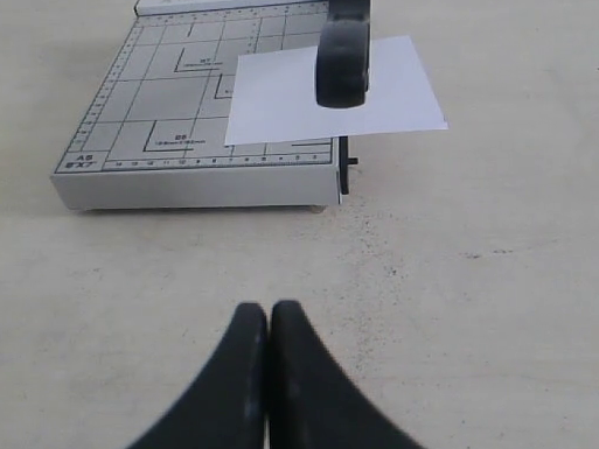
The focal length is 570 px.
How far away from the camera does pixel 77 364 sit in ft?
0.983

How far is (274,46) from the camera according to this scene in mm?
427

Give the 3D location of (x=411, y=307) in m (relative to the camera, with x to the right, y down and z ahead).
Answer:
(0.057, 0.042, 0.304)

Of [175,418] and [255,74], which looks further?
[255,74]

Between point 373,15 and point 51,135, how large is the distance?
0.974 ft

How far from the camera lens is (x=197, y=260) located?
33.9cm

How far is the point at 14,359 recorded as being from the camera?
30.5 centimetres

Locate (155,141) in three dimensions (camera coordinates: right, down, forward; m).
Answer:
(-0.091, -0.053, 0.359)

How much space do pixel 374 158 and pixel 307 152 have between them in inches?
2.63

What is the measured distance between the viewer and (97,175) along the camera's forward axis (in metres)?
0.344

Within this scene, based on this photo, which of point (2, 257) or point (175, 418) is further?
point (2, 257)

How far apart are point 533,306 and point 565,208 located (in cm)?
7.4

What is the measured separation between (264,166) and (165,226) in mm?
79

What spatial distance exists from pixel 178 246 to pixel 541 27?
1.126 ft

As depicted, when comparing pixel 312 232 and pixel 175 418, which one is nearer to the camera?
pixel 175 418

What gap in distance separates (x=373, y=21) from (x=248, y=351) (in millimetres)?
466

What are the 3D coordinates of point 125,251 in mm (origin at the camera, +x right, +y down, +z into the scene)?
(-107, 16, 350)

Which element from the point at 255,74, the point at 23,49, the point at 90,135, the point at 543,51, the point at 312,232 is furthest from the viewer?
the point at 23,49

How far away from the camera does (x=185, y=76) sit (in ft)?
1.346

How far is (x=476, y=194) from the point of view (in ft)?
1.157

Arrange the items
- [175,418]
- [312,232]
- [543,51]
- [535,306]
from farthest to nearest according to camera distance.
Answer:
[543,51] > [312,232] > [535,306] > [175,418]

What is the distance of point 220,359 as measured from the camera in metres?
0.092

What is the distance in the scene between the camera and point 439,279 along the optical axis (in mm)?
314
